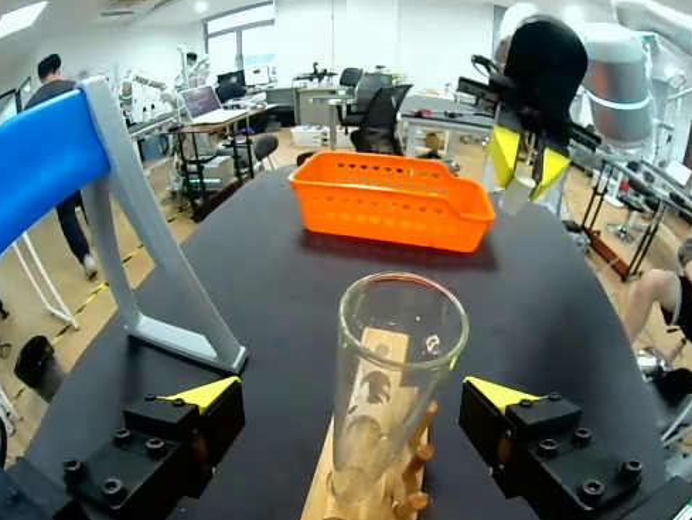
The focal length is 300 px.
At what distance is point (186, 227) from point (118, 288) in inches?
80.59

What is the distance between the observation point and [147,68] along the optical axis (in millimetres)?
3456

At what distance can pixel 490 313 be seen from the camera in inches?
12.65

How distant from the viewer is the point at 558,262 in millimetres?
403

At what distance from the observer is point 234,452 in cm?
19.5

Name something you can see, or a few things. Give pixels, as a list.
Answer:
- clear glass test tube (385, 387)

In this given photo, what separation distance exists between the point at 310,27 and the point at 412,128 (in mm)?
4218

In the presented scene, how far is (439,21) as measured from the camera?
353.9 centimetres

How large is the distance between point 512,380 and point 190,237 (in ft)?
1.638

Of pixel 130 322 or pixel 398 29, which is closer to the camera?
pixel 130 322

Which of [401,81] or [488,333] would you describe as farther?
[401,81]

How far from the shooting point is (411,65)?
407.3 centimetres

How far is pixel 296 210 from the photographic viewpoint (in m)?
0.519

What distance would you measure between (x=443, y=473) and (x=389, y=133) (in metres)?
1.532

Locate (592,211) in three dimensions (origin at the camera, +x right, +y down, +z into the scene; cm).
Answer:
(264.3, -55.4, 240.7)

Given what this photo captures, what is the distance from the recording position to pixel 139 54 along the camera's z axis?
315.9 cm

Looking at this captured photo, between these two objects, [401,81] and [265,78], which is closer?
[401,81]

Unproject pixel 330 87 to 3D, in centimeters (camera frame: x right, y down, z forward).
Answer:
(-20.9, -227.3, 348.4)
